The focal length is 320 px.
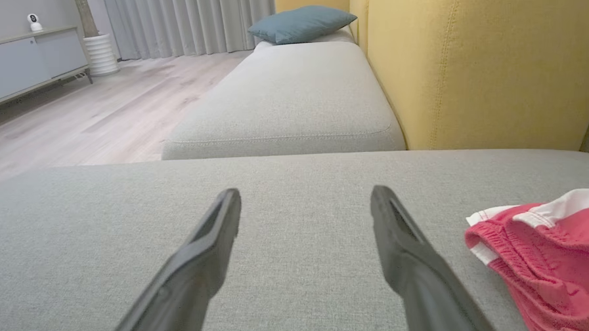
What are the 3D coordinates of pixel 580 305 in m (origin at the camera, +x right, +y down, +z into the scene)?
(0.191, 0.094, 0.203)

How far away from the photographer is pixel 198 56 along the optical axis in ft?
12.072

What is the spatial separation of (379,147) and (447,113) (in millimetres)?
152

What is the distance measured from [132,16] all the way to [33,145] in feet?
8.490

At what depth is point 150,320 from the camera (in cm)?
6.2

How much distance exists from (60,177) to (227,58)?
3.121 metres

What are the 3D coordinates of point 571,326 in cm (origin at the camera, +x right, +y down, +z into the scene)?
(17.4, 10.1, 19.0)

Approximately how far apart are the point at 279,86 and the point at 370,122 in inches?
12.74

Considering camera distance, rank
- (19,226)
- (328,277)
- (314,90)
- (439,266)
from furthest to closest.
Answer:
(314,90), (19,226), (328,277), (439,266)

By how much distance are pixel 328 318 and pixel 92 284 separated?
9.19 inches

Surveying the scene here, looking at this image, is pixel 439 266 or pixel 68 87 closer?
pixel 439 266

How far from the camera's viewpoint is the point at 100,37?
10.213 ft

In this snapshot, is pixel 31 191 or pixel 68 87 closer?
pixel 31 191

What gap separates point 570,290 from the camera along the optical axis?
21.6 centimetres

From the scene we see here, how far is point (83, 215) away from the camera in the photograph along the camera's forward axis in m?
0.423

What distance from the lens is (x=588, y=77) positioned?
52.1 centimetres

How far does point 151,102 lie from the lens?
88.37 inches

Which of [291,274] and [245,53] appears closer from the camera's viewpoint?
[291,274]

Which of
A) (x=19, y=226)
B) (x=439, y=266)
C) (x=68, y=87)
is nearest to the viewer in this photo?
(x=439, y=266)

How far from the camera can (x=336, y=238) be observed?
1.081 ft

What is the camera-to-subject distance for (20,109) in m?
2.441

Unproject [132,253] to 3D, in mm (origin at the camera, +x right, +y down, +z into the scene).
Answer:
(-173, 94, 346)

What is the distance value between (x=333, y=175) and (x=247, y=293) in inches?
8.43
